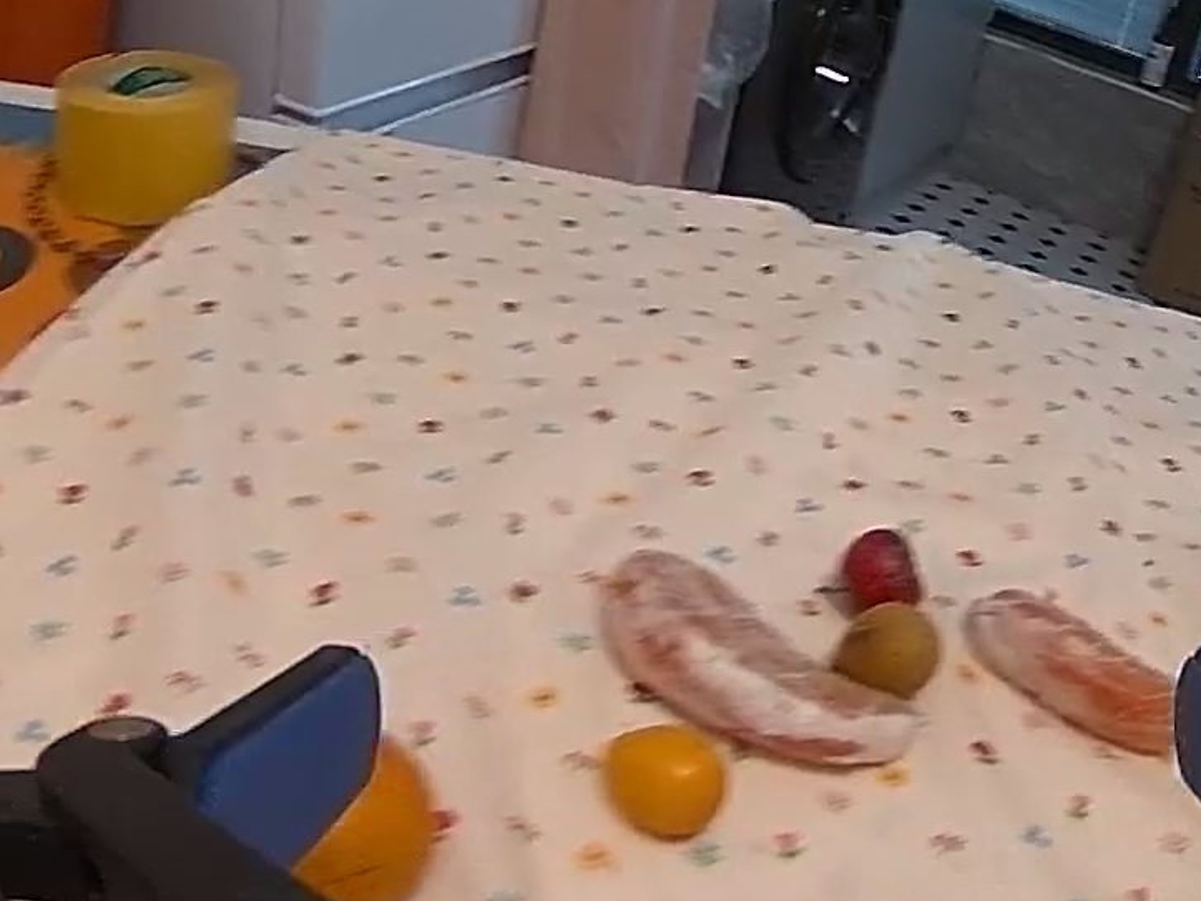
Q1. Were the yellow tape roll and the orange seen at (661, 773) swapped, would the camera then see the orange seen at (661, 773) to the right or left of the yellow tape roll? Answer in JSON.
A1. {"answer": "left"}

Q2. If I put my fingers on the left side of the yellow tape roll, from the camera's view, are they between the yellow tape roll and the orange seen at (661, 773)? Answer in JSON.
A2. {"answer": "no"}

